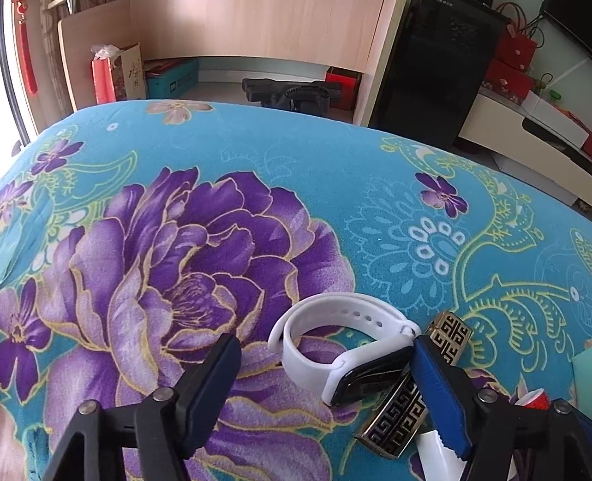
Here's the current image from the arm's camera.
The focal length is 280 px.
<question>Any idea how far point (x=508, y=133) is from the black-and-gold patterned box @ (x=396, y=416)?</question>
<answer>1.326 meters</answer>
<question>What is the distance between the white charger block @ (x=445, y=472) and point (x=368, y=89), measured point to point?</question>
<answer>0.922 meters</answer>
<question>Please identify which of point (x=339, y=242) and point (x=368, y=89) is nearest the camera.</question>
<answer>Point (x=339, y=242)</answer>
